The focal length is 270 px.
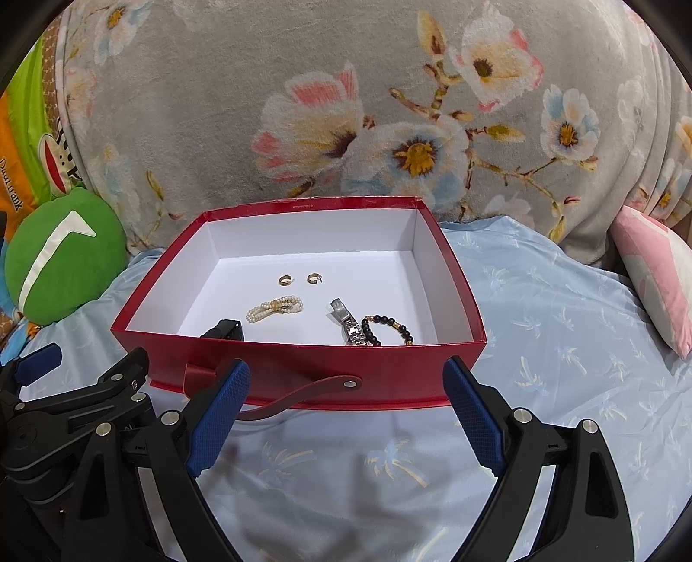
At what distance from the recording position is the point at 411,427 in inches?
8.01

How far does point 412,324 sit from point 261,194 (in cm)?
33.1

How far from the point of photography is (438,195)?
16.96 inches

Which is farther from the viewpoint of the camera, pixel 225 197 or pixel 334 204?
pixel 225 197

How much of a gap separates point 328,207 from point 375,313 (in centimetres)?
16.0

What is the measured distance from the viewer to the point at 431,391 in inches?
8.17

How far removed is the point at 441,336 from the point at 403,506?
0.171 metres

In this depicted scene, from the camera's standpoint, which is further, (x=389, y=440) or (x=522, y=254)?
(x=522, y=254)

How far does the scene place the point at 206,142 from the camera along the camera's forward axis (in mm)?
345

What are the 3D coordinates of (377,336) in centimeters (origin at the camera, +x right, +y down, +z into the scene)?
(3.2, 5.0, 28.2)

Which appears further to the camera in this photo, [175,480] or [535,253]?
[535,253]

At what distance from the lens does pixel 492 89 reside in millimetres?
280

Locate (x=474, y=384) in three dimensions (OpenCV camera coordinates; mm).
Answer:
(45, 34, 84)

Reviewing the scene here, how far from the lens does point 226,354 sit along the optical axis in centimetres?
17.7

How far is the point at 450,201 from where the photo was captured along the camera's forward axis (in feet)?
1.455

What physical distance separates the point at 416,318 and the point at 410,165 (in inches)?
9.83

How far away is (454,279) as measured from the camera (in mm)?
234

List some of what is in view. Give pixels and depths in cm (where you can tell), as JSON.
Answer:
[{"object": "green round cushion", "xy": [61, 255]}, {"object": "red strap", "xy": [303, 391], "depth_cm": 18.1}, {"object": "pink pillow", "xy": [658, 277]}, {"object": "red box", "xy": [303, 368], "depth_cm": 18.3}, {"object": "black watch", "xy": [224, 331], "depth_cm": 26.6}, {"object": "pearl bracelet", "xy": [275, 308]}]
